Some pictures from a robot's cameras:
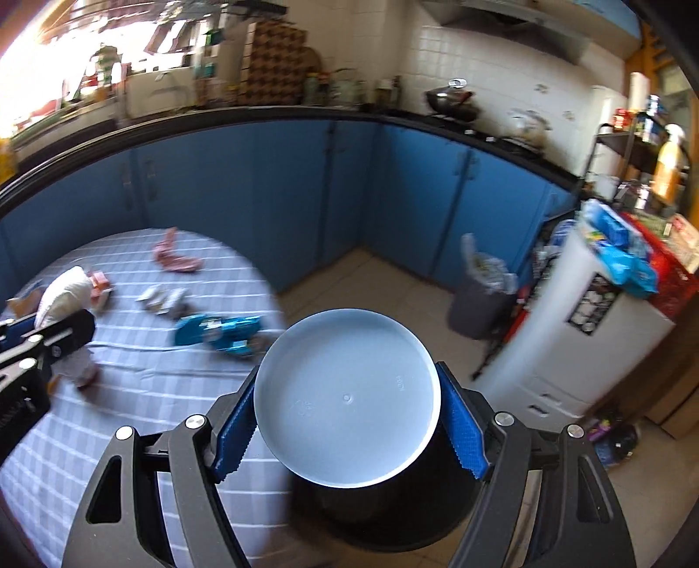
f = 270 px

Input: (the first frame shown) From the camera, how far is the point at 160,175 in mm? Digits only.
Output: 473
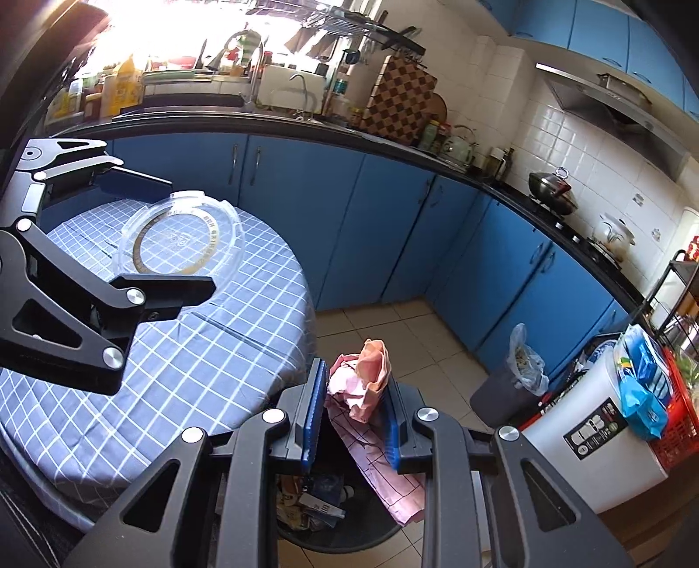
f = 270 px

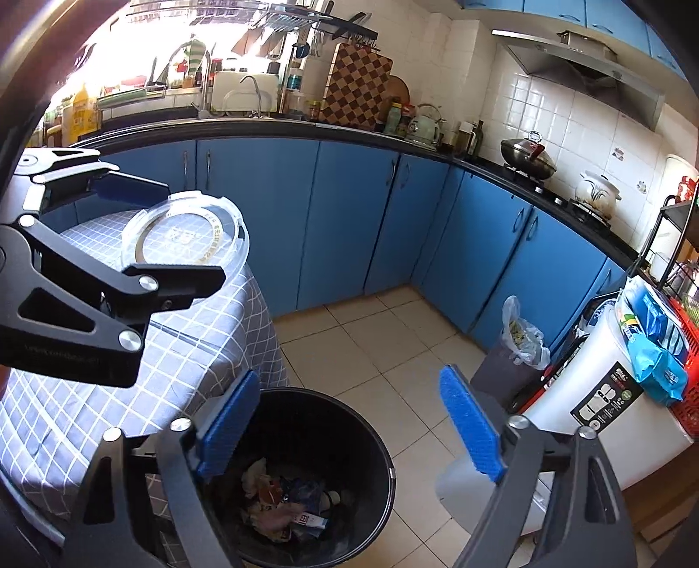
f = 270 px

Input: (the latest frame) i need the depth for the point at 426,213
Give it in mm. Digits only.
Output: 1219
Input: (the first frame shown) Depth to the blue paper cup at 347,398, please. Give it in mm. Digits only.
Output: 95
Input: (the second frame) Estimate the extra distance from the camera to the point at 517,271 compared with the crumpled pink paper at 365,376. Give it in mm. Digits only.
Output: 946
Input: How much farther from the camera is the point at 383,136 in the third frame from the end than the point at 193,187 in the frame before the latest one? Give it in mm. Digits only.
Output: 543
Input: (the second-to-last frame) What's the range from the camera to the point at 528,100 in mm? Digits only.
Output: 1139
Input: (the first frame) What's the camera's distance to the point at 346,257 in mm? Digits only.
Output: 1472
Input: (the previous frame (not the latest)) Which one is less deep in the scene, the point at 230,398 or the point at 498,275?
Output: point at 230,398
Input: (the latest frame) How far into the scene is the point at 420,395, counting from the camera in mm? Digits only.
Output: 964
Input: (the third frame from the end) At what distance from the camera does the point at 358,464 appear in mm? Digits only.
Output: 80
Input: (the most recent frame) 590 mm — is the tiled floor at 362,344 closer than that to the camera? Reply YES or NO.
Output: NO
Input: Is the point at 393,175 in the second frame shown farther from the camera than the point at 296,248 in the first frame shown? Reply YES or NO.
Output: NO
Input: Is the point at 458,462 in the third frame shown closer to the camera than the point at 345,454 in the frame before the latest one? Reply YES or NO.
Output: NO
